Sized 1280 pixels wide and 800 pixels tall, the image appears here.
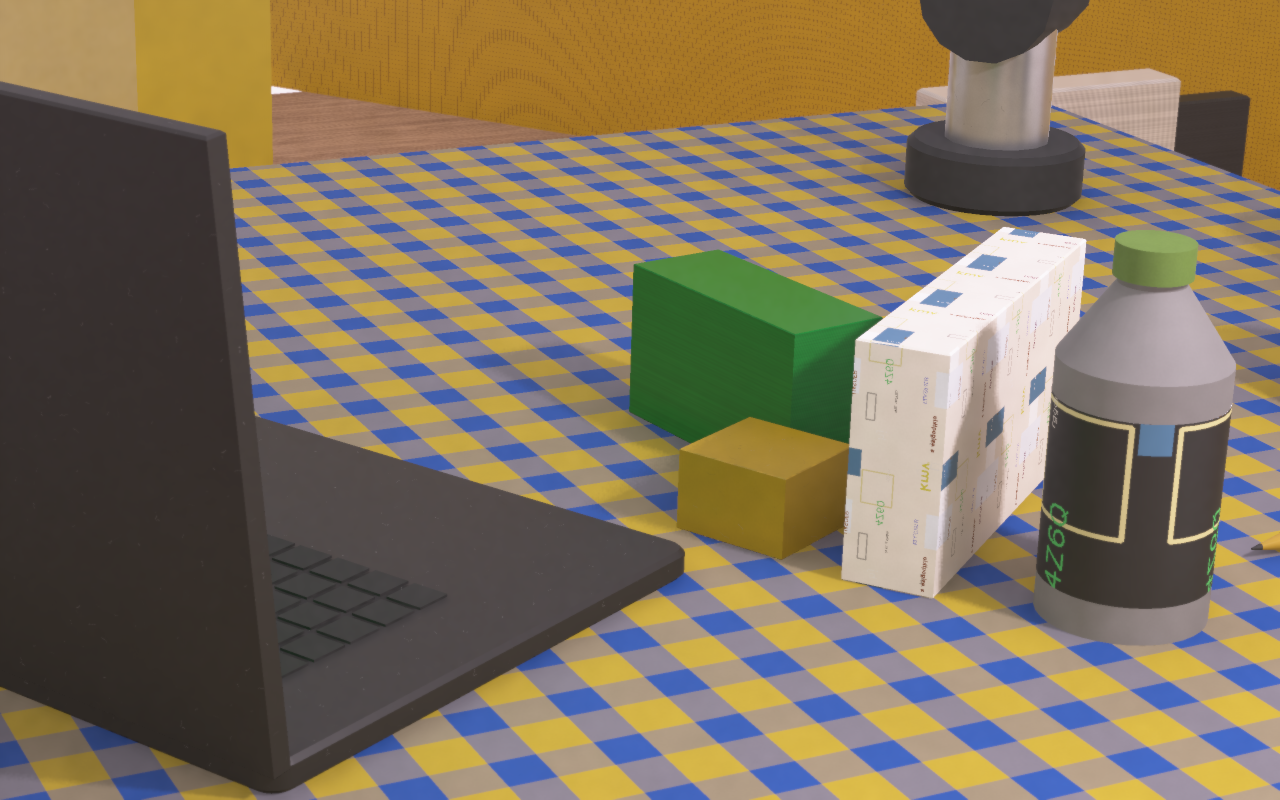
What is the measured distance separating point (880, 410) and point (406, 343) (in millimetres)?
355

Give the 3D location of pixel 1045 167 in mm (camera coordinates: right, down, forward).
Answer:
(236, -135, 1525)

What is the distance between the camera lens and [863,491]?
3.301 feet

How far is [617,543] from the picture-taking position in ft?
3.345

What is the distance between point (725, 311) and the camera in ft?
3.677

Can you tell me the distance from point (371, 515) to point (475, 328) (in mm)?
280

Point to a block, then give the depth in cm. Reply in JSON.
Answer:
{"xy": [739, 348], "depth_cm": 111.7}

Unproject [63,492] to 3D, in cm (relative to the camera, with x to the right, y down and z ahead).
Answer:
(-18.7, 3.0, 84.8)

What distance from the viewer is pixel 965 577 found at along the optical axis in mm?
1029

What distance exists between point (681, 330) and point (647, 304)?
27 mm

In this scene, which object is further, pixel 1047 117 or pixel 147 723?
pixel 1047 117

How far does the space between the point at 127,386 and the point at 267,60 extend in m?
1.270

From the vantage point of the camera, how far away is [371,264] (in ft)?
4.606

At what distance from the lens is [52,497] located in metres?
0.852

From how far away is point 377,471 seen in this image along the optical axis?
42.70 inches

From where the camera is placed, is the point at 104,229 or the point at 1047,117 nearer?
the point at 104,229

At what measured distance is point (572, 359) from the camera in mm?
1265

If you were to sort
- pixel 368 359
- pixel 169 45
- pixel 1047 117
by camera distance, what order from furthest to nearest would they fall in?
pixel 169 45 → pixel 1047 117 → pixel 368 359
